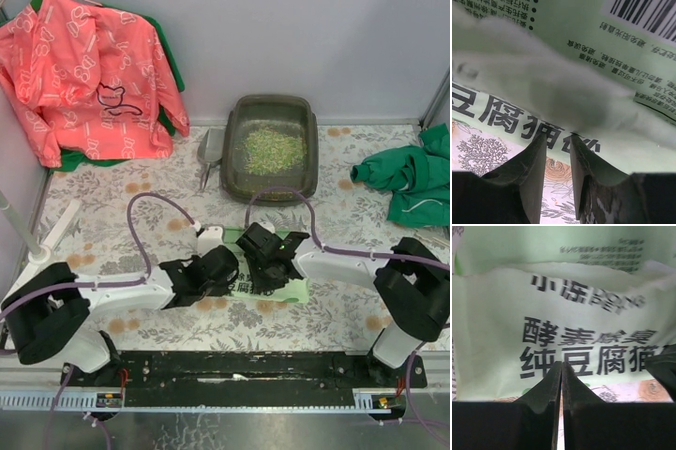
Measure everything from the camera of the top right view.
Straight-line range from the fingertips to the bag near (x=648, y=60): 84 mm.
